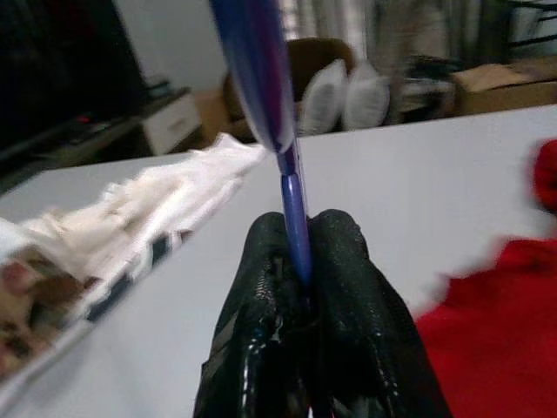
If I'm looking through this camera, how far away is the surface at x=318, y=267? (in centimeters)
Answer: 7.2 cm
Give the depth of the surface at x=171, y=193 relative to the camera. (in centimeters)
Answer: 53.5 cm
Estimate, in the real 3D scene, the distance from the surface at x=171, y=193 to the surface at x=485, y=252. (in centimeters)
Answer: 41.7 cm
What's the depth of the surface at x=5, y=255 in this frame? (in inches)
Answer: 12.3 in
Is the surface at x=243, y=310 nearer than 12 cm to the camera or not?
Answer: Yes
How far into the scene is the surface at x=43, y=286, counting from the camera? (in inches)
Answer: 13.3 in
